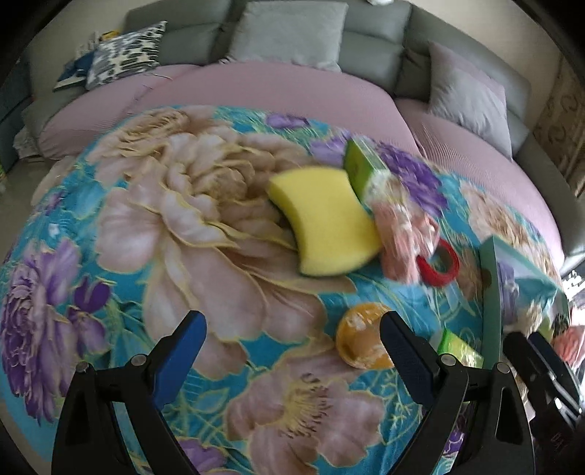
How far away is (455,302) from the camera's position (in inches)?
6.98

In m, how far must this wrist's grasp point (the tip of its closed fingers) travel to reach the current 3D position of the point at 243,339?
0.047

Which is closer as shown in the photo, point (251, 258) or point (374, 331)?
point (374, 331)

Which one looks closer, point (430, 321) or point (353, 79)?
point (430, 321)

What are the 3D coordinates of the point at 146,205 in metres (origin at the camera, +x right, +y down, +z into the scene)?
(-0.147, -0.047, 0.190)

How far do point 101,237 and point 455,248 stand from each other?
386 mm

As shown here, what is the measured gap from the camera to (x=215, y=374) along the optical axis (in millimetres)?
131

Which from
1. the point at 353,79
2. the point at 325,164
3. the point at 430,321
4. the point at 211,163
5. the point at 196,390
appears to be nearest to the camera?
the point at 196,390

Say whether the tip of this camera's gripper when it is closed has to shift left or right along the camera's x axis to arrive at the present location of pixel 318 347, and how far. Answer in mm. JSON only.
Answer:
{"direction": "right", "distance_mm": 19}

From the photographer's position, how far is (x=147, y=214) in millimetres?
185

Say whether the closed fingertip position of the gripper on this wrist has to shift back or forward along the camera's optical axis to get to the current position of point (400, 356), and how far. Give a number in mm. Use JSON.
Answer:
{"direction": "back", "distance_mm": 46}

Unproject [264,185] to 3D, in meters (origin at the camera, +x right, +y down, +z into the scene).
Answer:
(-0.027, -0.067, 0.221)

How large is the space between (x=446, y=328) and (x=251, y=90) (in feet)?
1.720

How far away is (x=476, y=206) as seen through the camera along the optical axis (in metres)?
0.266

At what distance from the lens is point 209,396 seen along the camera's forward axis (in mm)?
121

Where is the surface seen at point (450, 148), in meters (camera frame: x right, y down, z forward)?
(0.378, -0.244, 0.393)

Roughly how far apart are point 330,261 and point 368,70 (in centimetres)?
86.7

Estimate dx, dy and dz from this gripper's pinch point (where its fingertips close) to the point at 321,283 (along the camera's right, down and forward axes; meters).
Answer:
(0.024, -0.010, 0.042)

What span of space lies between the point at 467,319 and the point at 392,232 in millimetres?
133

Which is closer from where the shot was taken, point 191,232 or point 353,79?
point 191,232

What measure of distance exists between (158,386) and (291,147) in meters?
0.280

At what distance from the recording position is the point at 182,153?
9.27 inches

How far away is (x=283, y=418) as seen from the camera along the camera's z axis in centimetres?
12.0

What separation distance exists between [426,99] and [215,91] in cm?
77.5

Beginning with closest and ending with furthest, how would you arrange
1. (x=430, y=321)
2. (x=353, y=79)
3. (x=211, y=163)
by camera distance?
(x=430, y=321)
(x=211, y=163)
(x=353, y=79)

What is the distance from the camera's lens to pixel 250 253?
0.180 metres

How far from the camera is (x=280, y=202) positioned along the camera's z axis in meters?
0.183
